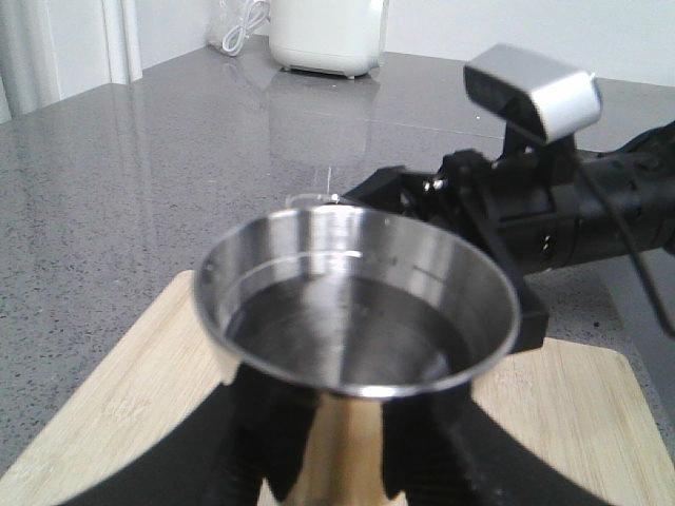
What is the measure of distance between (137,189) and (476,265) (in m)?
0.447

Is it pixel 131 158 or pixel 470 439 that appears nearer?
pixel 470 439

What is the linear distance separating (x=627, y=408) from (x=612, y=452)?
0.035 m

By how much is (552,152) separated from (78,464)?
249 millimetres

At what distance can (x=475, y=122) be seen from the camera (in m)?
0.795

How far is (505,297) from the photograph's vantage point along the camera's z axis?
0.084 m

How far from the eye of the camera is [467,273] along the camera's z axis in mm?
95

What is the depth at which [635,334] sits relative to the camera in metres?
0.375

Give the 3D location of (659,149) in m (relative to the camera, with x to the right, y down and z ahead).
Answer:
(0.181, -0.047, 0.295)

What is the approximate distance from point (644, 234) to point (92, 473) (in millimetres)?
285

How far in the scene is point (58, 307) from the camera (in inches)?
12.89

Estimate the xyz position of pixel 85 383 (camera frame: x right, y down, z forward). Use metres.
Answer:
(-0.121, 0.073, 0.253)

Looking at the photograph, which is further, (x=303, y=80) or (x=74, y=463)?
(x=303, y=80)

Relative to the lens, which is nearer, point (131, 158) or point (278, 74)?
point (131, 158)

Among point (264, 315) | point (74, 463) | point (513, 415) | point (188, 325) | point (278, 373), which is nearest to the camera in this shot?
point (278, 373)

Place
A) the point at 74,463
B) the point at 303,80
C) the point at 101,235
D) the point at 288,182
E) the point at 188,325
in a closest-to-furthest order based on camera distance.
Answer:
the point at 74,463 < the point at 188,325 < the point at 101,235 < the point at 288,182 < the point at 303,80

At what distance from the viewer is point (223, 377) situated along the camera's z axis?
78 mm

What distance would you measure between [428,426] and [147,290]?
1.025 ft

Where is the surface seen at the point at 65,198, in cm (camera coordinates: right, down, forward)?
(-23.6, -2.9, 45.5)

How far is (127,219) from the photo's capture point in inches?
17.06

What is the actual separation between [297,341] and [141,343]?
0.680 feet

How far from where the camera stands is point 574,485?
0.064m

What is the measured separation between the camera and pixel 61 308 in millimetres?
327
